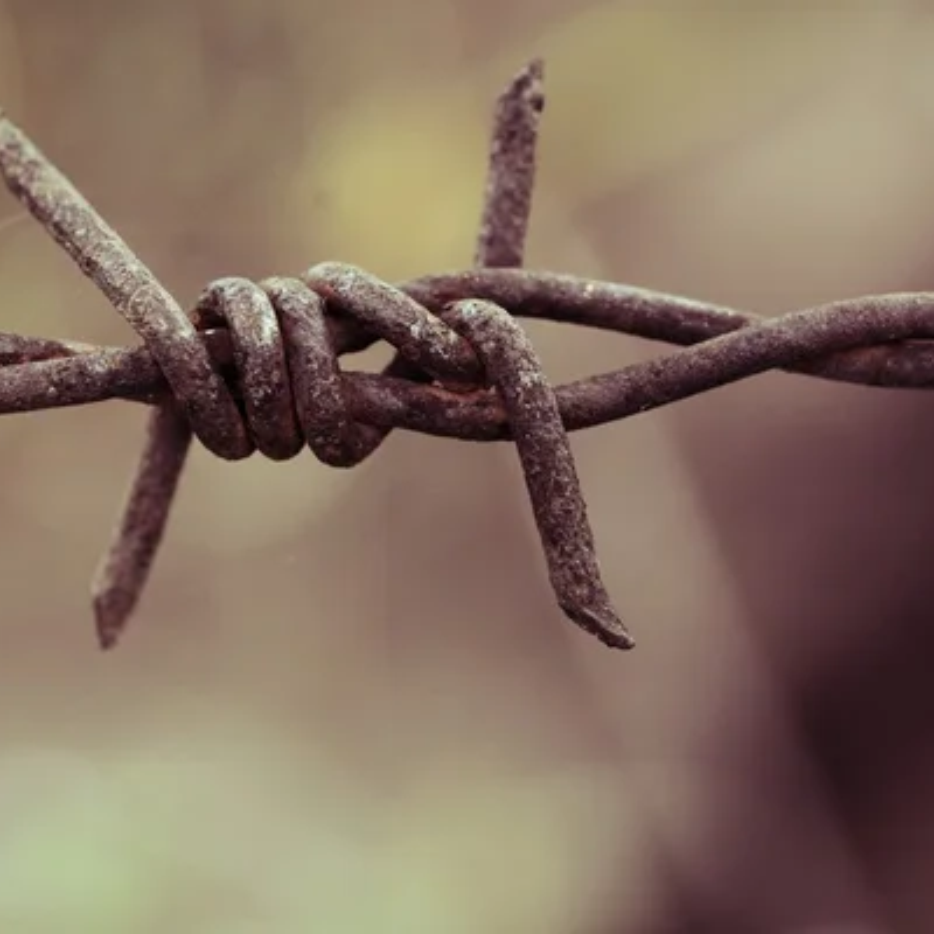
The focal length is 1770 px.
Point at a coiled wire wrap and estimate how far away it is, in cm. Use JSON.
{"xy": [307, 365], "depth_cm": 7.4}
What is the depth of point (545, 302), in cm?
8.2
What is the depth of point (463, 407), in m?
0.078
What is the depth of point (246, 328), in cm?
7.3
